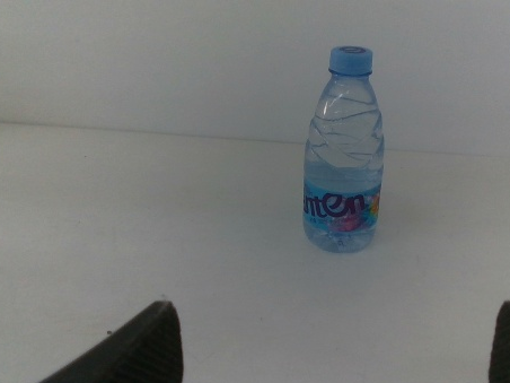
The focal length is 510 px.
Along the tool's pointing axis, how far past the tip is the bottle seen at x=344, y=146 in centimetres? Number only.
28.4

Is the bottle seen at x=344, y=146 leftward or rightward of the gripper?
right

